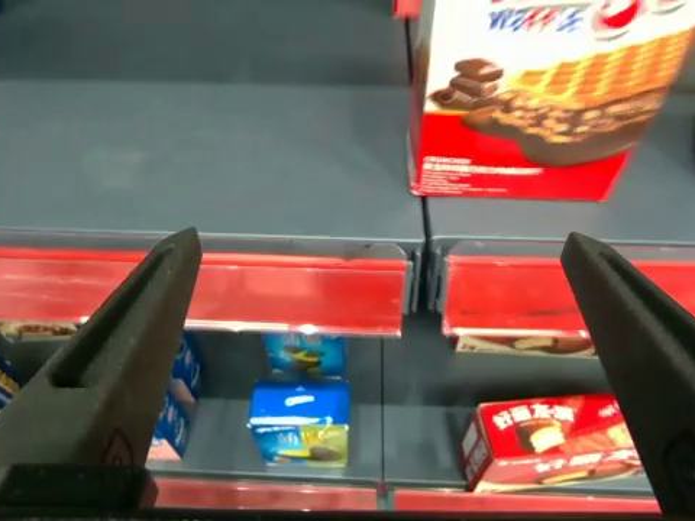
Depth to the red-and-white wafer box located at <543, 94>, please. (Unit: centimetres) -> The camera is 20.0 centimetres from the red-and-white wafer box located at <543, 94>.
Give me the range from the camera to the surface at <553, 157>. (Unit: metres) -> Around 0.224 metres.
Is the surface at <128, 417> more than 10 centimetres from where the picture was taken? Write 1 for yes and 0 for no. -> 0
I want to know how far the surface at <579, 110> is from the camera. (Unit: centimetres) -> Somewhere near 20.5 centimetres.
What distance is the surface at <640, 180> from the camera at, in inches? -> Roughly 10.0 inches from the viewpoint.
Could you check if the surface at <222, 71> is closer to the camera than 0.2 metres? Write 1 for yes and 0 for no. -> 0
